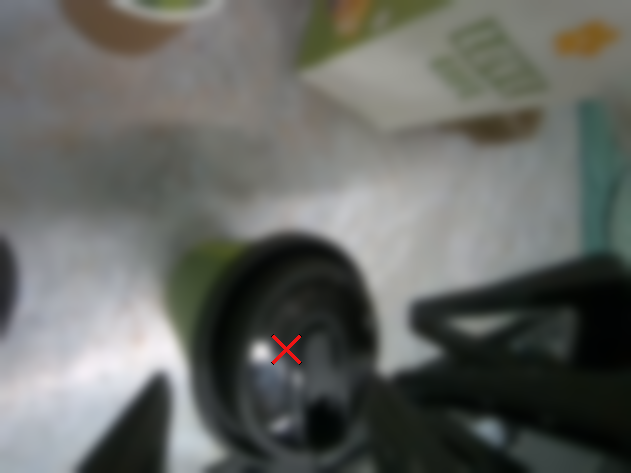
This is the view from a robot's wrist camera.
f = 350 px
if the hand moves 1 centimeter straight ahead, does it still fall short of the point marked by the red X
yes

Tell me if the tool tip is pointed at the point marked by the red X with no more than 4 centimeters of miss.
yes

